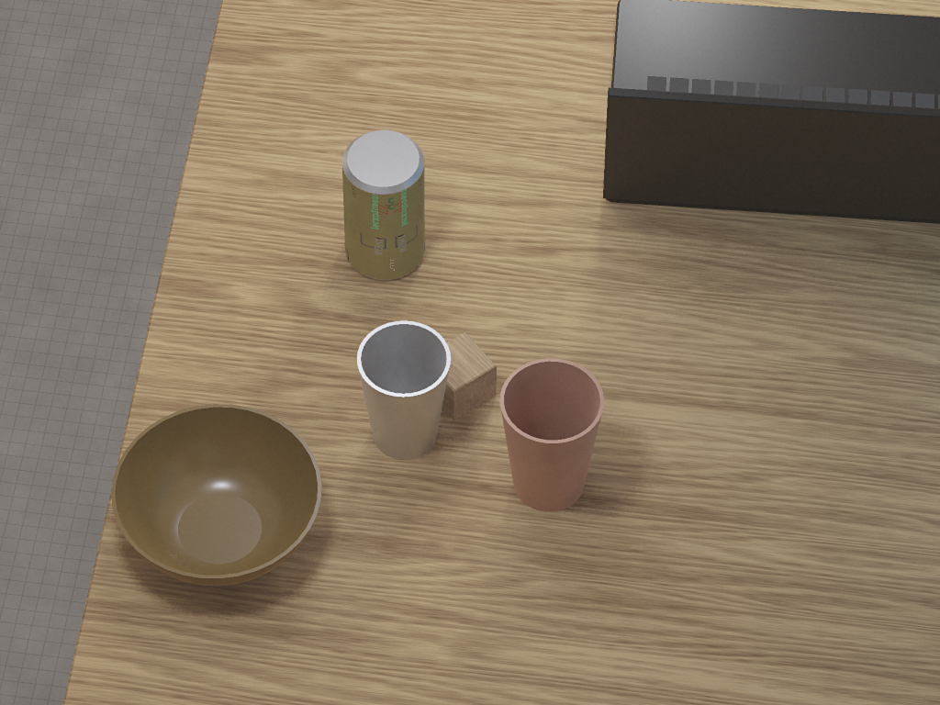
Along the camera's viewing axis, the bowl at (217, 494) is 3.03 meters out.
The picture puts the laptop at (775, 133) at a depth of 3.06 meters.
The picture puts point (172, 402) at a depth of 3.09 meters.
